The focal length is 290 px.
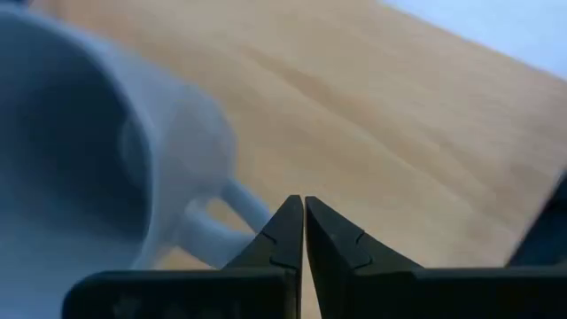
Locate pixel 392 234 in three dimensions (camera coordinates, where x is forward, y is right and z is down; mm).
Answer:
(160, 61, 41)

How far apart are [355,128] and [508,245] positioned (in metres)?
0.102

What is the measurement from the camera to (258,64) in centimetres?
15.7

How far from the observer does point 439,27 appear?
14.2 cm

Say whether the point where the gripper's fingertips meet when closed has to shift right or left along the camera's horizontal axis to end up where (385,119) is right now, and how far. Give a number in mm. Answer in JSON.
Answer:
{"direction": "right", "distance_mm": 44}

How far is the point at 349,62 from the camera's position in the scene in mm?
150

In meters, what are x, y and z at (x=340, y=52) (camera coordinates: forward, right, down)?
(0.150, 0.031, -0.056)

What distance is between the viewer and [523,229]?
0.149 meters

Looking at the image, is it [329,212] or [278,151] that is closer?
[329,212]

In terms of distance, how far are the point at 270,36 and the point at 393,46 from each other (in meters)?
0.064

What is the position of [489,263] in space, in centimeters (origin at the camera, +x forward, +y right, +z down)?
(15.4, 11.2, 5.6)

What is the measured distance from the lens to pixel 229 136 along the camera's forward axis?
0.542ft

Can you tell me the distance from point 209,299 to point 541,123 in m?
0.178

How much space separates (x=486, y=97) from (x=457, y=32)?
36 millimetres

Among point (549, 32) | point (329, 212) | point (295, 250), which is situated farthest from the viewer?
point (549, 32)

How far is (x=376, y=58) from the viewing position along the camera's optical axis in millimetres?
148

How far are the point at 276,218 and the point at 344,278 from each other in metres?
0.029

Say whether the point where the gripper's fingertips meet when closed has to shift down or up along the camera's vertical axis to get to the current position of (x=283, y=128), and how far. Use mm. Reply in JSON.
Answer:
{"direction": "up", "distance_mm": 36}

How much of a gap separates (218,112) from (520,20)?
16.2cm

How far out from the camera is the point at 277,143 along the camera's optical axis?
0.532 feet

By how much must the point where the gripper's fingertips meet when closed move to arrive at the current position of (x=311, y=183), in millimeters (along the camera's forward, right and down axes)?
(53, 6, -5)

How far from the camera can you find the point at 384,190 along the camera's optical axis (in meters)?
0.157

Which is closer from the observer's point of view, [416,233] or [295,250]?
[295,250]

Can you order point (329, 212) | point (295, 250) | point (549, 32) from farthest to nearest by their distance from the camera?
point (549, 32), point (329, 212), point (295, 250)

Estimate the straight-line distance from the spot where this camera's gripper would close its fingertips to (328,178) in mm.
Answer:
54

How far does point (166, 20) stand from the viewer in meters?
0.161
